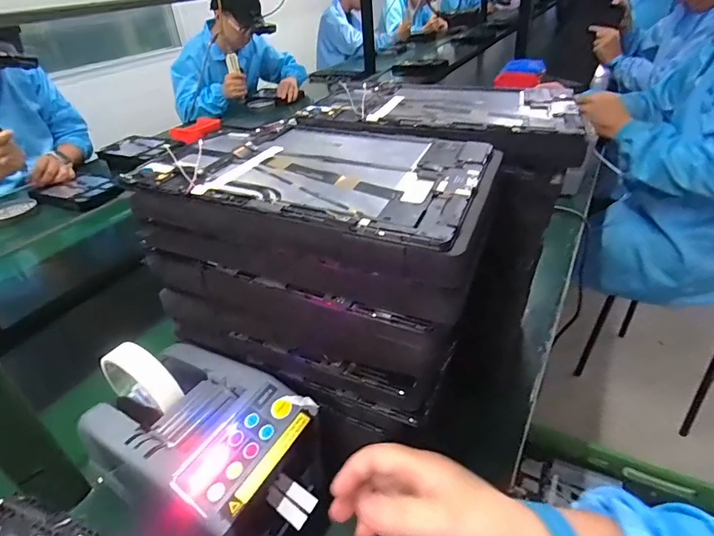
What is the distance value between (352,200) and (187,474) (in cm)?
21.0

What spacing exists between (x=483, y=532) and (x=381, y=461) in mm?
70

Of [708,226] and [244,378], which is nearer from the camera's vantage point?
[244,378]

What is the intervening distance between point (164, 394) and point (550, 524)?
285 millimetres

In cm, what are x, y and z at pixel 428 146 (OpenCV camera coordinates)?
(5.4, -9.3, 33.1)

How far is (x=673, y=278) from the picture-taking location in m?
1.144

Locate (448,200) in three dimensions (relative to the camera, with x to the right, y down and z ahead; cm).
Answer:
(5.4, -4.0, 25.8)

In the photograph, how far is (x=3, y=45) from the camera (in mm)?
1039

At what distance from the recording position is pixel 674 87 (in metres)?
1.477

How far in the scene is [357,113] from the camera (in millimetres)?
387

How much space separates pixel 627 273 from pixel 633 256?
5.1 cm

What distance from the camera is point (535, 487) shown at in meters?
0.950

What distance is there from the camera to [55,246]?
127.9 centimetres

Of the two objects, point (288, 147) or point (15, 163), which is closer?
point (288, 147)

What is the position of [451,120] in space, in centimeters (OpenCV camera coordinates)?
(8.0, -12.6, 36.9)

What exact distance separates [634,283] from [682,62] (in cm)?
112.5

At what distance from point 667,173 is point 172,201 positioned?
3.695ft

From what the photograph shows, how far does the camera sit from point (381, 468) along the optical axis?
0.929 feet

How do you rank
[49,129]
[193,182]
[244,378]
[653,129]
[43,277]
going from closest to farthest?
[193,182] < [244,378] < [653,129] < [43,277] < [49,129]

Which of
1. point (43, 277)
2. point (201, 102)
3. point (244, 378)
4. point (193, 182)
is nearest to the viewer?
point (193, 182)

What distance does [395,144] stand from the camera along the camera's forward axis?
0.341m

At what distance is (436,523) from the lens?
24.0cm

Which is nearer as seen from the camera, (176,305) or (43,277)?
(176,305)
